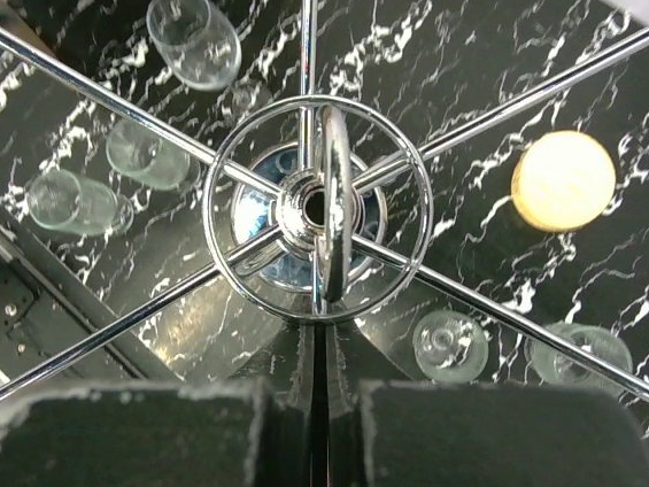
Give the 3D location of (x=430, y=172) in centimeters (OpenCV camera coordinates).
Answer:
(13.1, -8.8, 55.8)

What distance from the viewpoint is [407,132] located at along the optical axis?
22.35 inches

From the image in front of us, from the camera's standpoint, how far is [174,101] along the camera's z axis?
62.0 cm

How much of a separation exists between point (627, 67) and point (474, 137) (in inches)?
7.83

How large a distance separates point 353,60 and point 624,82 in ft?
1.088

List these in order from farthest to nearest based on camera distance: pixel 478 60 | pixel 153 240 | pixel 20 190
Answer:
pixel 20 190 > pixel 153 240 > pixel 478 60

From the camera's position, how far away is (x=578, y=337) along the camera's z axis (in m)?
0.412

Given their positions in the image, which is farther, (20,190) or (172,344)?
(20,190)

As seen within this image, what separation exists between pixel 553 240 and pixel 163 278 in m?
0.490

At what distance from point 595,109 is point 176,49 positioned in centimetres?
48.0

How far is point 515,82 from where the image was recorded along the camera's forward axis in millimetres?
555

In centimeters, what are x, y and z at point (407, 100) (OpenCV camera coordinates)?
(10.5, -18.2, 57.2)

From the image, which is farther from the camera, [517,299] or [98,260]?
[98,260]

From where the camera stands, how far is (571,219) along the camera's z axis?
0.491 metres

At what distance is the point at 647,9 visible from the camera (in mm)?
526

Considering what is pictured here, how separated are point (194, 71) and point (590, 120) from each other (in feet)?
1.508

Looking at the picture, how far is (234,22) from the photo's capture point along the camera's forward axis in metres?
0.620

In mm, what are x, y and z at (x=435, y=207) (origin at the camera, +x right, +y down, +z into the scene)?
(137, -44, 552)

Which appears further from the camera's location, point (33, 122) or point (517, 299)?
point (33, 122)

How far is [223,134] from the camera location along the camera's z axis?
1.982 feet

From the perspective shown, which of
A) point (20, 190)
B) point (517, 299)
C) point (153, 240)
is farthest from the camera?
point (20, 190)

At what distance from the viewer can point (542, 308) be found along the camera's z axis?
1.709 ft

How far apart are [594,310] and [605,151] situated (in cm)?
19.0
